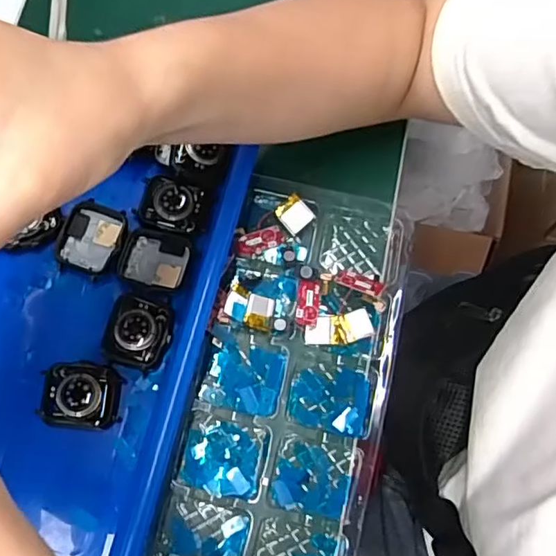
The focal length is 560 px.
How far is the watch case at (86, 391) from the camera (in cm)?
32.1
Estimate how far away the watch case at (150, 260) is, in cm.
34.3
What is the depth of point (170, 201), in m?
0.345
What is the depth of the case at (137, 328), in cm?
32.9
